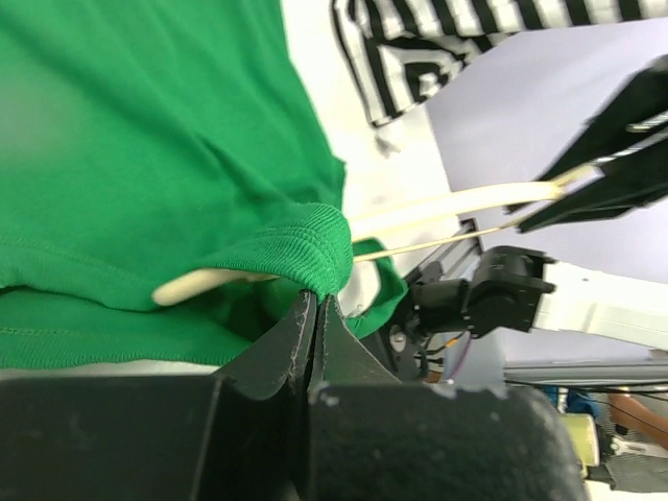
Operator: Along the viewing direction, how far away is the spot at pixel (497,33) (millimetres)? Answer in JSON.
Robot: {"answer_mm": 430}
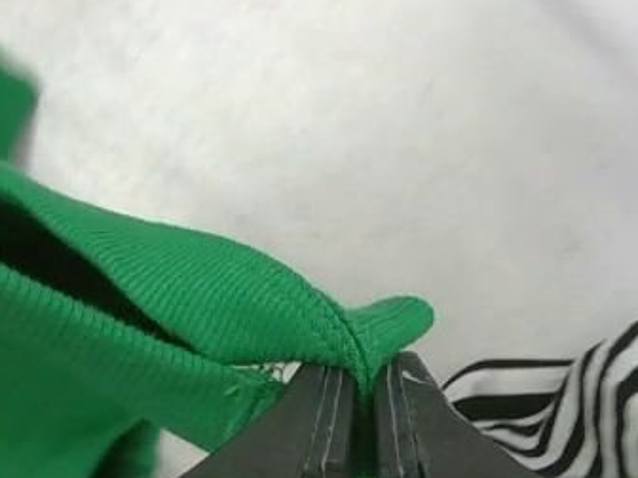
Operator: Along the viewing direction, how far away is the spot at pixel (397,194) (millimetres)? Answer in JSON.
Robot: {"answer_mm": 565}
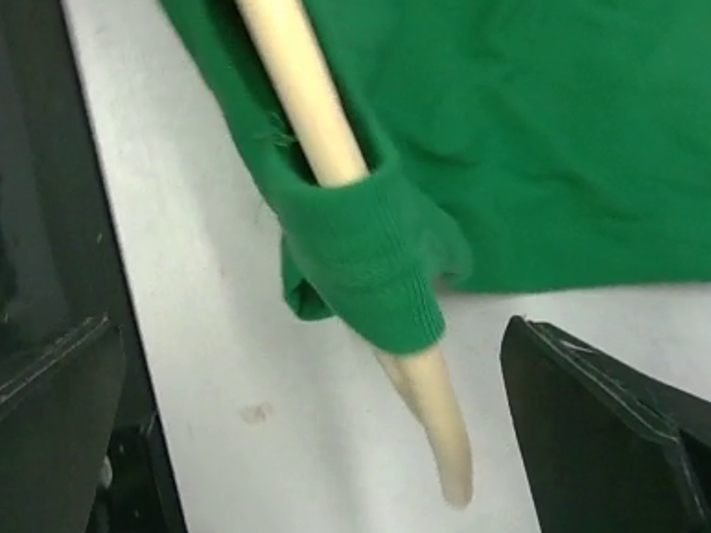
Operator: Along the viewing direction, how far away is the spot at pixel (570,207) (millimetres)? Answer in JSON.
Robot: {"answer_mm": 433}
